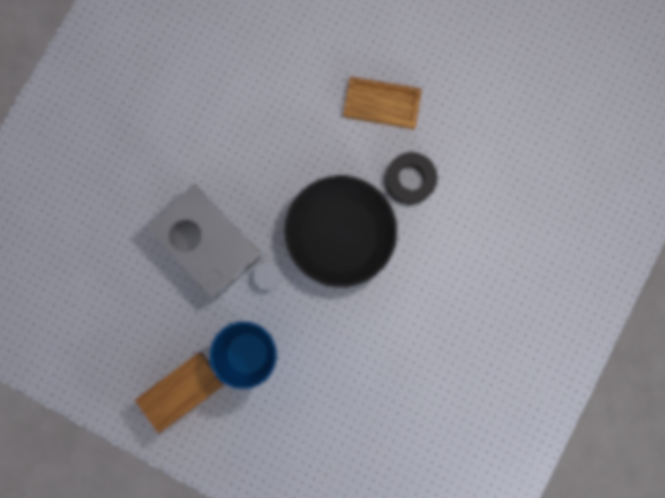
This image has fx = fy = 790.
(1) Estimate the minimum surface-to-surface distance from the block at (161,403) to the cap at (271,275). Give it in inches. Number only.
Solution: 4
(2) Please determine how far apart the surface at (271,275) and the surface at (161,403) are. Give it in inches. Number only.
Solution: 8
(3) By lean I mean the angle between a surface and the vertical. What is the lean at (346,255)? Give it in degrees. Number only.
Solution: 90
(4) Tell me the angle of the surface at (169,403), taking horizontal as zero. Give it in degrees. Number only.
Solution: 0
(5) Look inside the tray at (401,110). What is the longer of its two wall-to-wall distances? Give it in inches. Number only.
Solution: 3
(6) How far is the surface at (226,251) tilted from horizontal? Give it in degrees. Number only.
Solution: 0
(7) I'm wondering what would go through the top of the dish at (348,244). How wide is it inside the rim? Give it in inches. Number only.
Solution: 5
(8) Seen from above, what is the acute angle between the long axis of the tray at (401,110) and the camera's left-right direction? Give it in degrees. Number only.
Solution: 10
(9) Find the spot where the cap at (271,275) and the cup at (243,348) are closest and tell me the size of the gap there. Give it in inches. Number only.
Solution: 2
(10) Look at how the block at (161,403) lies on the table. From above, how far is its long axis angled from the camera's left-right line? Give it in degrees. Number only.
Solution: 37
